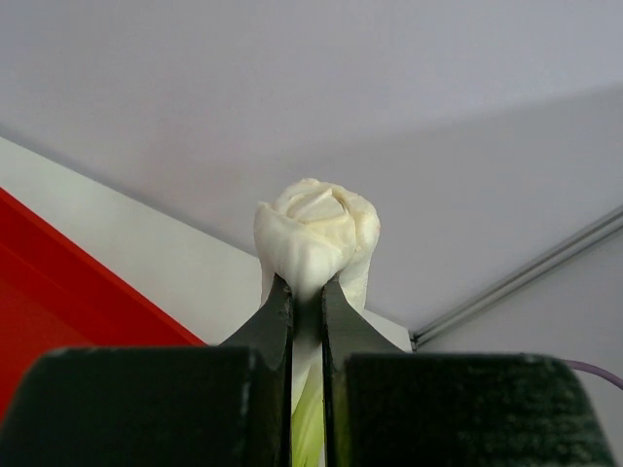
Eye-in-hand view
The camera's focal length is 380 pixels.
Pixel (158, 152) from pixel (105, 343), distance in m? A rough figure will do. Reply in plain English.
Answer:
The vector from pixel (158, 152) to pixel (105, 343) has a length of 0.32 m.
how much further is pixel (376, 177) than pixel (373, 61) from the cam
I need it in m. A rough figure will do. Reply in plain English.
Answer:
Behind pixel (373, 61), at a greater camera distance, sits pixel (376, 177), by 0.14 m.
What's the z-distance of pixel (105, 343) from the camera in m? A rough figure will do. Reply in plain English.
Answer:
The distance from the camera to pixel (105, 343) is 0.51 m.
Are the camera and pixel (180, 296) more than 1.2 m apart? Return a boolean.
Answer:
False
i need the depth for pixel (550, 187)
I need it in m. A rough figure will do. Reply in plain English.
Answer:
Looking through the camera, pixel (550, 187) is about 0.71 m away.
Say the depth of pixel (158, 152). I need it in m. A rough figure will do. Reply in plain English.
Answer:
Judging by eye, pixel (158, 152) is 0.64 m from the camera.
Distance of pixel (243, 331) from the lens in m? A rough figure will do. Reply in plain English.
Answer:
Seen from the camera, pixel (243, 331) lies at a depth of 0.09 m.
